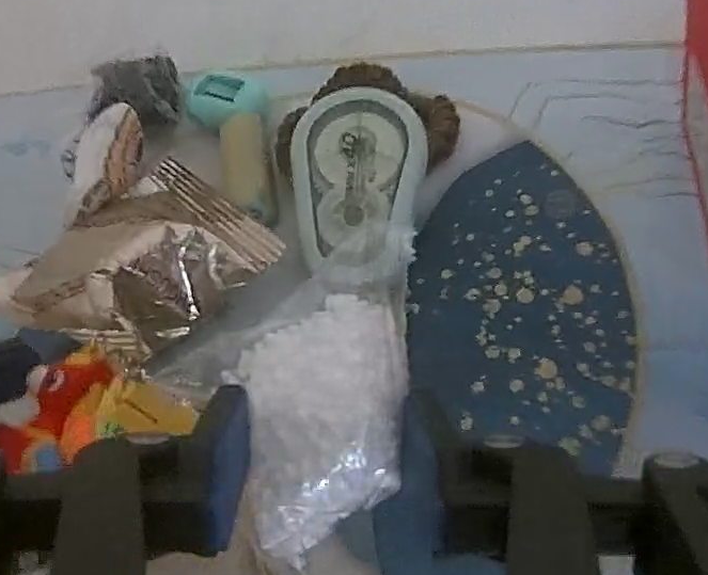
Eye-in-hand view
So how far away from us is the spot at column 587, row 293 in this picture (centimetres)?

27.0

Not the pixel distance, the real one: how far is the spot at column 215, row 123 from the spot at column 475, row 229 (centimetres)?

12.6

For the spot at column 215, row 123 and the spot at column 647, row 340, how much farther from the camera is the first (centimetres)?

8.5

How far from the camera would you say the spot at column 475, row 229 is (centimetres)?

29.5

What's the distance to the spot at column 526, row 351 from the camera position (centimetres)?

26.5

depth from camera for the spot at column 137, row 196
Measure in centimetres.

30.8

From the camera, how far is the spot at column 697, row 283 (centimetres)?

26.2

